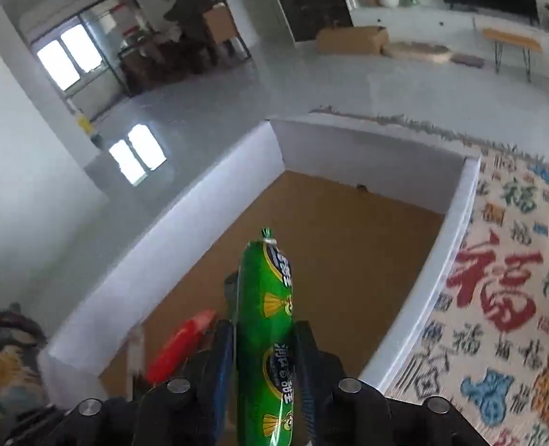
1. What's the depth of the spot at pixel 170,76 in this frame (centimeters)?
around 359.9 cm
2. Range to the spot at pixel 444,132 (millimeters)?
around 436 mm
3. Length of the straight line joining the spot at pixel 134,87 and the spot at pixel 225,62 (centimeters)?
around 151.8 cm
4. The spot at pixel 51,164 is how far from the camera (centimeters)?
around 141.1 cm
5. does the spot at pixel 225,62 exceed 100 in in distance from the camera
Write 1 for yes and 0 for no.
1
